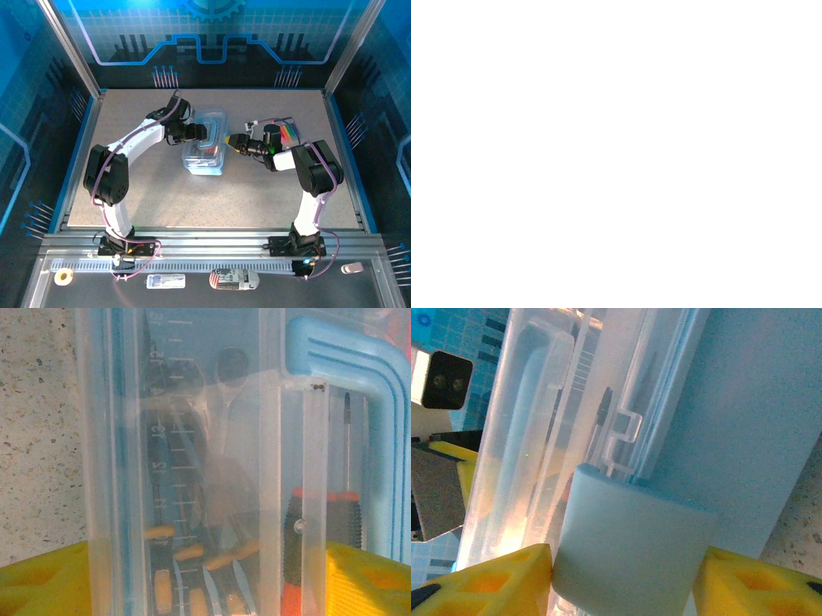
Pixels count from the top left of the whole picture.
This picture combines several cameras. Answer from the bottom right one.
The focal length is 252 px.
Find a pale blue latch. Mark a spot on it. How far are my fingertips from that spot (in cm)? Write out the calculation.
Where the fingertips would meet: at (621, 557), depth ≈ 9.3 cm
Pale blue latch: at (635, 546), depth ≈ 7.7 cm
Forward = object depth − fingertip depth = 7.7 − 9.3 = -1.6 cm
Right of the fingertips ≈ 0.4 cm
Down from the fingertips ≈ -1.0 cm
Total distance = √(forward² + right² + down²) = √((-1.6)² + 0.4² + (-1.0)²) = 1.9 cm
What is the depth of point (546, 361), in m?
0.097
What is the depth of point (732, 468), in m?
0.096
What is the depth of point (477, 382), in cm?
65.4
